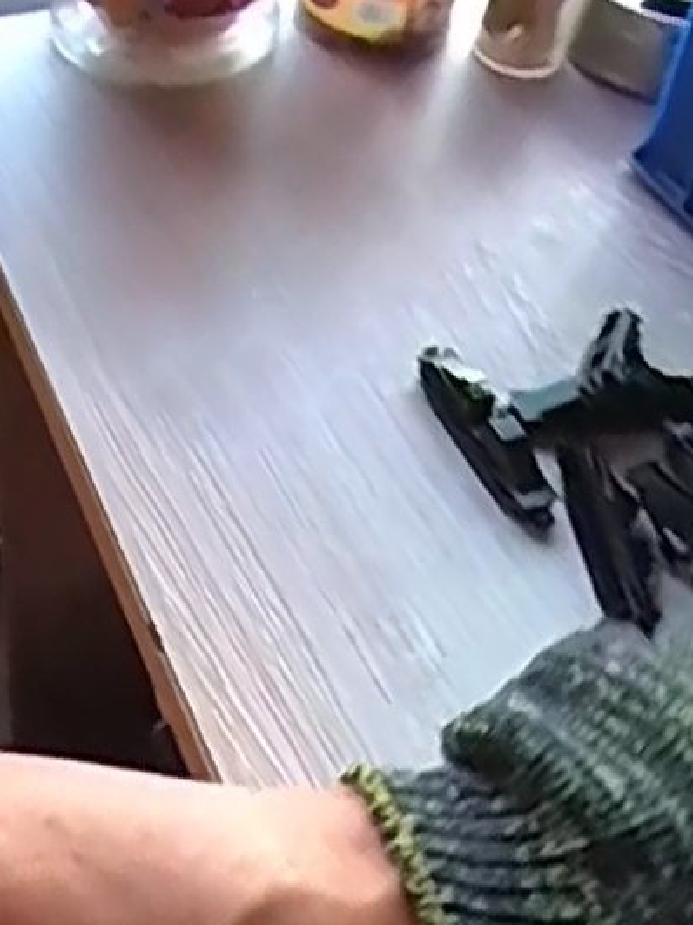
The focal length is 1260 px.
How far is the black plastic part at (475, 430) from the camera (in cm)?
46.1
